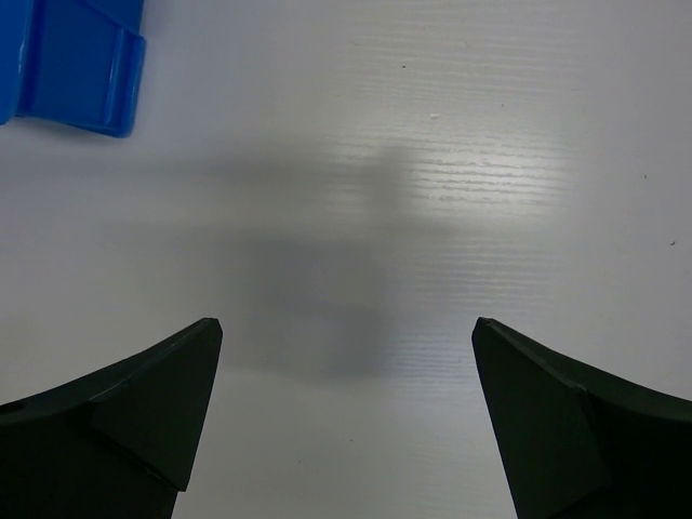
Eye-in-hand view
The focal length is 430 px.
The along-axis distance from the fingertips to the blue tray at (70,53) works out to 106mm.
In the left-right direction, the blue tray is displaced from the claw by 117mm left.
